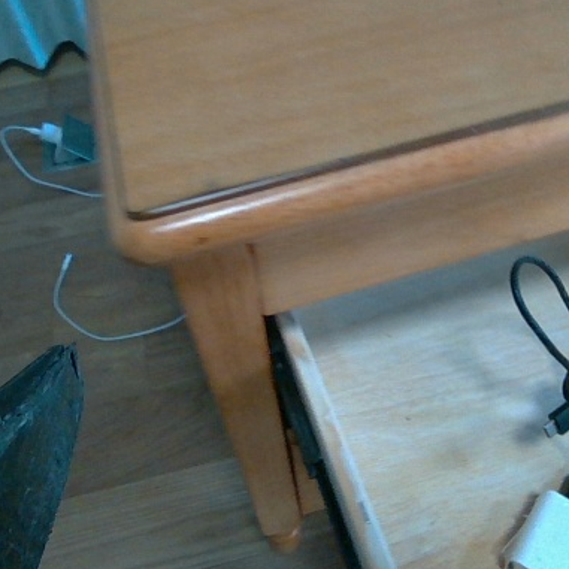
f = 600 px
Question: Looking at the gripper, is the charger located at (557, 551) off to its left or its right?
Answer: right

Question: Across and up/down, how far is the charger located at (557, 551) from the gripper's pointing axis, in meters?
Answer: right: 0.144, down: 0.211

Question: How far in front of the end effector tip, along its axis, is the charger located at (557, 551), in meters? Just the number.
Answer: 0.105

